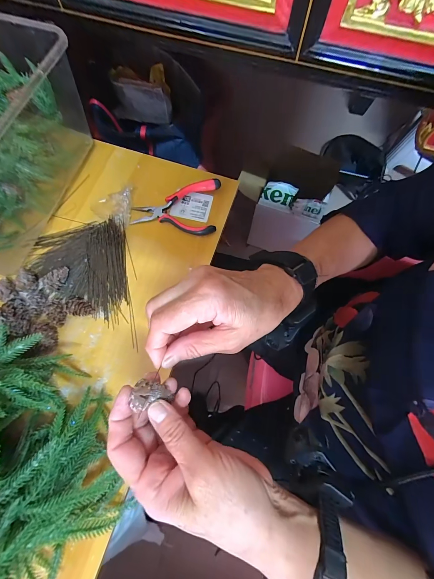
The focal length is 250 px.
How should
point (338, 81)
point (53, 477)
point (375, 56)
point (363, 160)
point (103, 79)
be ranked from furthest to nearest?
point (363, 160), point (103, 79), point (338, 81), point (375, 56), point (53, 477)

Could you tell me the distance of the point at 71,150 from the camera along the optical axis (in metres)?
0.399

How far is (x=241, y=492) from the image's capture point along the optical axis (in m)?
0.157

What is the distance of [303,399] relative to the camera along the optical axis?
1.103 feet

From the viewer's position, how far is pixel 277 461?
359 mm

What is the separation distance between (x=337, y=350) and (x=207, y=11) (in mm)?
388

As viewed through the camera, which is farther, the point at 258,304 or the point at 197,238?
the point at 197,238

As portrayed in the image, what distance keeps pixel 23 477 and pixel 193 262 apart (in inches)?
11.19

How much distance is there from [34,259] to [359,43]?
18.26 inches

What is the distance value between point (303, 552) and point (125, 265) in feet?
1.110

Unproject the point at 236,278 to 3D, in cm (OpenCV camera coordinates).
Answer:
(1.6, -0.9, 20.0)

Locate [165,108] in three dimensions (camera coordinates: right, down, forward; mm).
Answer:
(-126, -449, 624)

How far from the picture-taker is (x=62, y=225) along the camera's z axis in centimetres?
37.6

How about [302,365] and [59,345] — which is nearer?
[59,345]

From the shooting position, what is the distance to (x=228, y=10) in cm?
25.8

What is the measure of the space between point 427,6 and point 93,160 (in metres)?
0.427

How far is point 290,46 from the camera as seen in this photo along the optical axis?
0.882 ft

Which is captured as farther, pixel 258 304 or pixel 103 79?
pixel 103 79

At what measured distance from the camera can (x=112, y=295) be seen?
344 millimetres

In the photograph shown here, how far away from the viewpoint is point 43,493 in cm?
22.6

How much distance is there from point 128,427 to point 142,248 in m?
0.244

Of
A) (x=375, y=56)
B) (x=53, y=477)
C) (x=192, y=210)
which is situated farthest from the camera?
(x=192, y=210)

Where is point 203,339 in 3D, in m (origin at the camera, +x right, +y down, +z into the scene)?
(-0.011, 0.040, 0.200)
